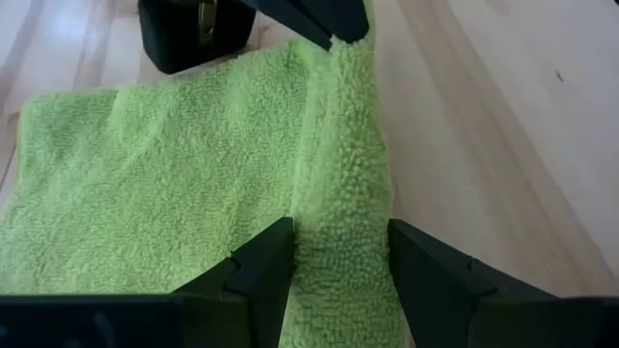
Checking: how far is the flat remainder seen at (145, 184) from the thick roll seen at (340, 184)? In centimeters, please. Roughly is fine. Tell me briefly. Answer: Close to 12 cm.
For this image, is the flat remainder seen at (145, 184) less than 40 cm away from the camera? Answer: yes
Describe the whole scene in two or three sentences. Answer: A fuzzy light green towel lies on a pale wooden surface, with its left part mostly flat and a raised fold toward the middle. Two black gripper fingers reach in from the bottom on either side of the fold. More black parts are visible at the top, where one appears to be holding the towel.
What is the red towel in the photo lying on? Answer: The towel is light green, not red, and it is lying on a wooden surface.
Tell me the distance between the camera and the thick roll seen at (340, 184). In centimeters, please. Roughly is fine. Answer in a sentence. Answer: I'd say 11 cm.
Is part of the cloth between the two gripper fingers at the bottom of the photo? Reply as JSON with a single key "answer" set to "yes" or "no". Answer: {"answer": "yes"}
